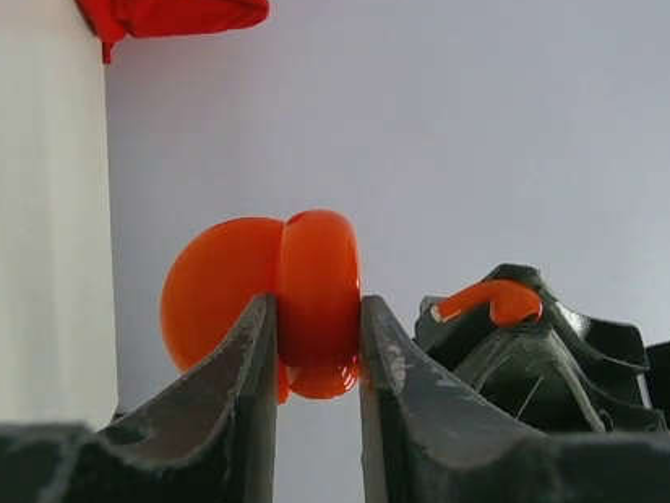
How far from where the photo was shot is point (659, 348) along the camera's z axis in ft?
0.988

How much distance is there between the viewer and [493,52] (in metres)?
0.807

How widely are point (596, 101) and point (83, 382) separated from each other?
2.346ft

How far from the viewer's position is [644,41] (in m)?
0.838

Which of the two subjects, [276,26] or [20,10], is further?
[276,26]

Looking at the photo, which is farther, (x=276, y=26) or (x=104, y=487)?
(x=276, y=26)

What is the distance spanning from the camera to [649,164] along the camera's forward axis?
0.875 m

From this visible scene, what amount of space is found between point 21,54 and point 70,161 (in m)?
0.139

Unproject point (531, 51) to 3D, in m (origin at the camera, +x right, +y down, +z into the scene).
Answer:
(0.256, -0.261, 0.815)

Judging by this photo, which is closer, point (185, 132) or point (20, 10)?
point (20, 10)

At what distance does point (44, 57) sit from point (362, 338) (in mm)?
441

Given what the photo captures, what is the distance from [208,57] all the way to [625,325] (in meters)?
0.610

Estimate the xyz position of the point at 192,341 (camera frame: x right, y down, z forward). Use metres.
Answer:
(-0.036, 0.022, 0.159)

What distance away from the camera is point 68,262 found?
0.534 m

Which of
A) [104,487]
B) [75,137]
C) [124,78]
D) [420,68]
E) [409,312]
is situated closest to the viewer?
[104,487]

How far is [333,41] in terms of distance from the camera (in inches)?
30.38

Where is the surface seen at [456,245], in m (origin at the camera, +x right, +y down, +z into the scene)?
(0.163, -0.008, 0.852)

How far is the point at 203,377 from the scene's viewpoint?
9.5cm

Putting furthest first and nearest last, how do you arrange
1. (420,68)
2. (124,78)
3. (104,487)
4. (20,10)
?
(420,68), (124,78), (20,10), (104,487)

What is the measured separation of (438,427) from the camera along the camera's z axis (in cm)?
7.6

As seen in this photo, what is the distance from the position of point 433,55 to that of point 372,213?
0.215m

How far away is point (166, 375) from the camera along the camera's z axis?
82.4cm

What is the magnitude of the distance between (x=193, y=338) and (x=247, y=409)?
7.8 centimetres
